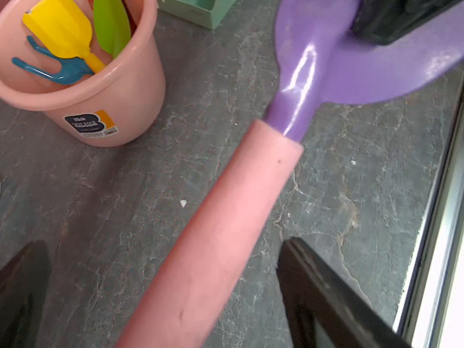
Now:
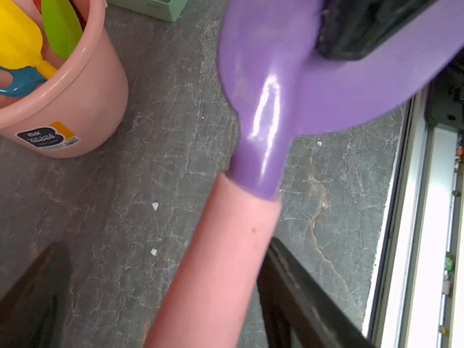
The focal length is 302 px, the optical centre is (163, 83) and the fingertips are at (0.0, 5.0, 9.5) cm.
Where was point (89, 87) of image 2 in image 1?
[131, 81]
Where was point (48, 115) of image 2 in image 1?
[95, 103]
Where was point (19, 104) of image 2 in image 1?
[72, 89]
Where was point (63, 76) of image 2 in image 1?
[116, 67]
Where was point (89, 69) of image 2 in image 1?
[136, 64]
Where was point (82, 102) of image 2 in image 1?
[124, 95]
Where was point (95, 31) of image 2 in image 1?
[147, 28]
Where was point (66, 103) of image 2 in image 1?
[111, 93]
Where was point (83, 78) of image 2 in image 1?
[130, 72]
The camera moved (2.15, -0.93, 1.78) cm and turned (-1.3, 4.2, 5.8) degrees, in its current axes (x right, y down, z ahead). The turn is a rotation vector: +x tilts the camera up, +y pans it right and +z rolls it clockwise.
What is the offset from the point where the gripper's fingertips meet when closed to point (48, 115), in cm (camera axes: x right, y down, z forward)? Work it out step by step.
In image 1: (95, 103)
Lens distortion: small
Corrected for the turn = (95, 103) rotated by (1.3, -4.2, -5.8) degrees = (74, 104)
Shift in x = 74 - 48 = 26 px
Pixels from centre = 74 - 163 = -89 px
Depth = (focal length * move right - pixels from centre * move ahead) / shift = (302 * 2.15 - (-89) * 1.78) / 26 = (649.3 - (-158.42)) / 26 = 807.72 / 26 = 31.1 cm
Right of the camera ~ -11.8 cm
Down from the camera ~ 3.1 cm
From the fingertips = (right, down, depth) - fingertips = (-11.8, 3.1, 31.1) - (0.0, 5.0, 9.5) = (-11.8, -1.9, 21.6) cm
Between the fingers? no
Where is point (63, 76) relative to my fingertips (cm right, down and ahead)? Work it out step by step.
In image 1: (116, 67)
Lens distortion: small
Corrected for the turn = (116, 67) rotated by (1.3, -4.2, -5.8) degrees = (91, 66)
Shift in x = 91 - 63 = 28 px
Pixels from centre = 91 - 163 = -72 px
Depth = (focal length * move right - pixels from centre * move ahead) / shift = (302 * 2.15 - (-72) * 1.78) / 28 = (649.3 - (-128.16)) / 28 = 777.46 / 28 = 27.8 cm
Right of the camera = (x - centre x) * depth / focal length = (63 - 163) * 27.8 / 302 = -9.2 cm
Down from the camera = (y - centre y) * depth / focal length = (76 - 83) * 27.8 / 302 = -0.6 cm
From the fingertips = (right, down, depth) - fingertips = (-9.2, -0.6, 27.8) - (0.0, 5.0, 9.5) = (-9.2, -5.6, 18.3) cm
Between the fingers? no
